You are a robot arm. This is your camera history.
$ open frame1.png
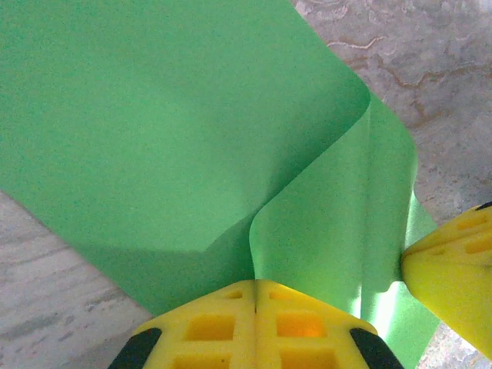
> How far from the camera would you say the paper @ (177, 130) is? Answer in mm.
86
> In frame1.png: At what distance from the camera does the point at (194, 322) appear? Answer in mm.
70
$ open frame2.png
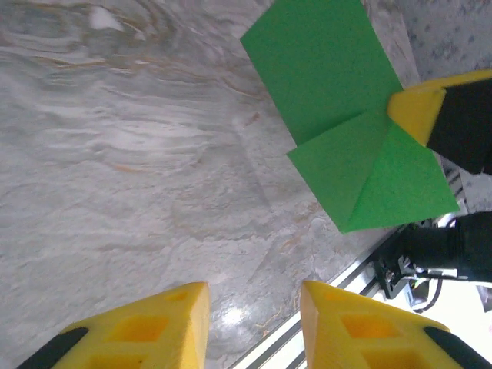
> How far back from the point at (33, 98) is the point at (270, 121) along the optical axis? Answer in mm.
130
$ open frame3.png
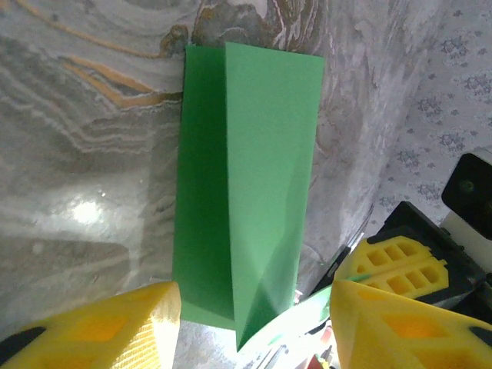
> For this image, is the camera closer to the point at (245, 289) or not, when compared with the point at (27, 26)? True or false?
false
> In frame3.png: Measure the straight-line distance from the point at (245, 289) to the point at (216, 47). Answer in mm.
84
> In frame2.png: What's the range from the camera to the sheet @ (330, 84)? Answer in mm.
219
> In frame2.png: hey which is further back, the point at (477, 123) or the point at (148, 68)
point at (148, 68)
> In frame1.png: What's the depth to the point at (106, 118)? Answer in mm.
79
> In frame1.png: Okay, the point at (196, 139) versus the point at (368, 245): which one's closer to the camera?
point at (196, 139)
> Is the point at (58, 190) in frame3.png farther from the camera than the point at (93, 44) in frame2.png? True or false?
false
